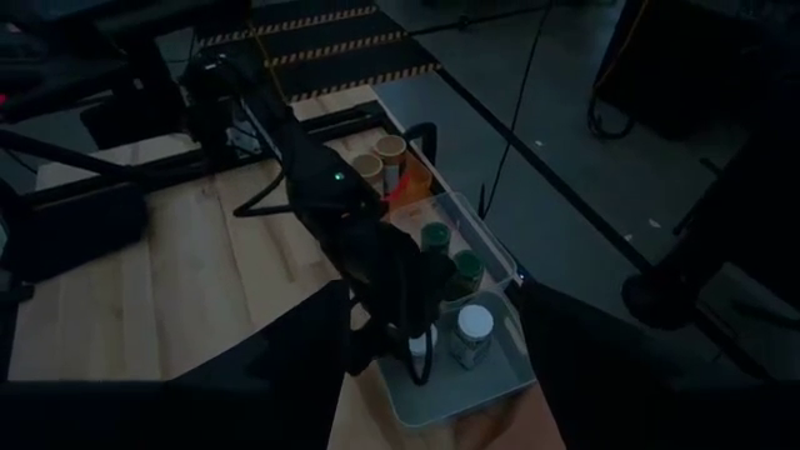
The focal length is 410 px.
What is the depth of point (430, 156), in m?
0.931
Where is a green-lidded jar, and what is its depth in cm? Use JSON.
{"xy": [465, 281], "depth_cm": 57.6}
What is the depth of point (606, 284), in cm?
164.6
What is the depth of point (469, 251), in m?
0.590
